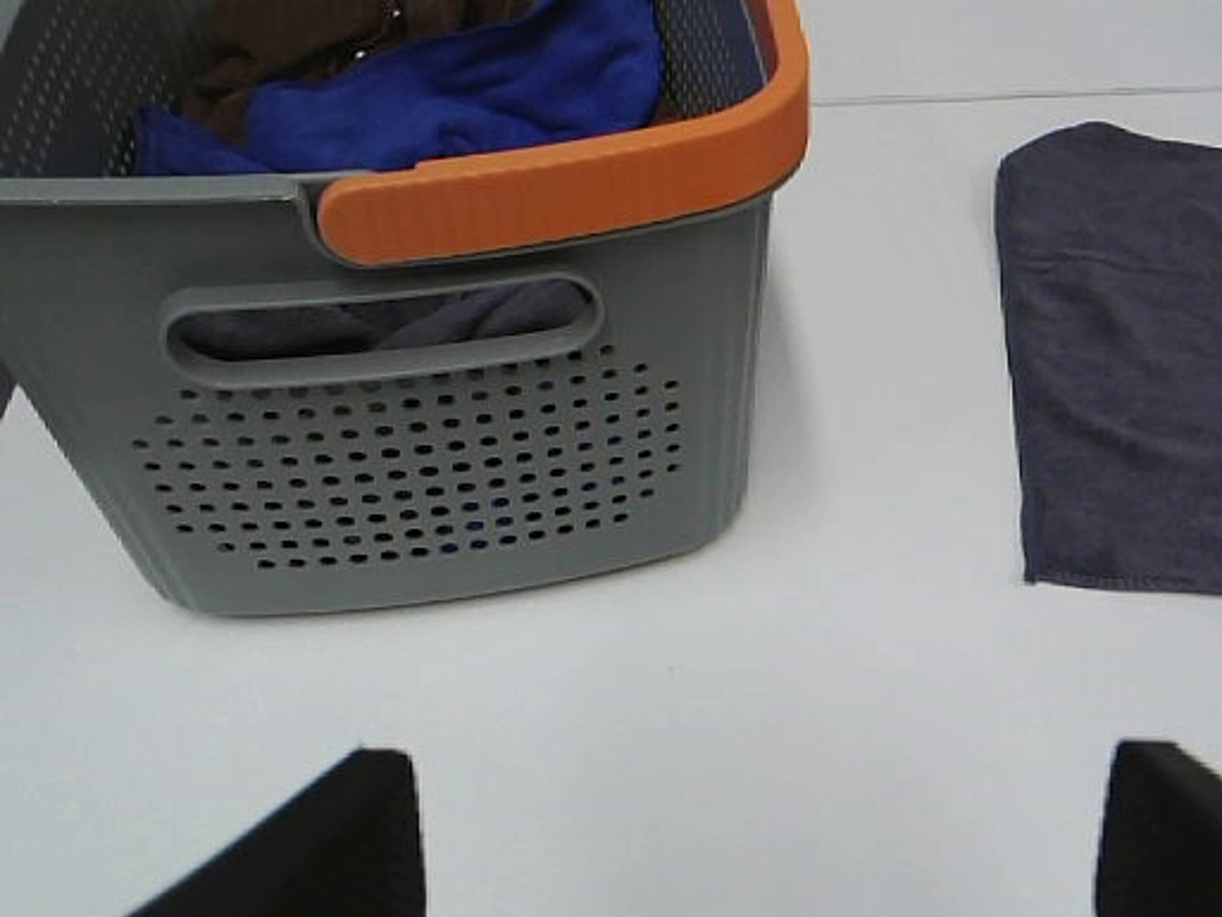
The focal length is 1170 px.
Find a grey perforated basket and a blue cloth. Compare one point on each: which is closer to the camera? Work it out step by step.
Grey perforated basket: pixel (489, 465), depth ≈ 39.1 cm
Blue cloth: pixel (563, 72), depth ≈ 57.3 cm
Comparison: 39.1 < 57.3
Answer: grey perforated basket
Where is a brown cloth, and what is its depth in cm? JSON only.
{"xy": [267, 41], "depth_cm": 57.2}
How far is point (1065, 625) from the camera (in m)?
0.45
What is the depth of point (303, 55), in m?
0.58
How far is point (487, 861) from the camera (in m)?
0.38
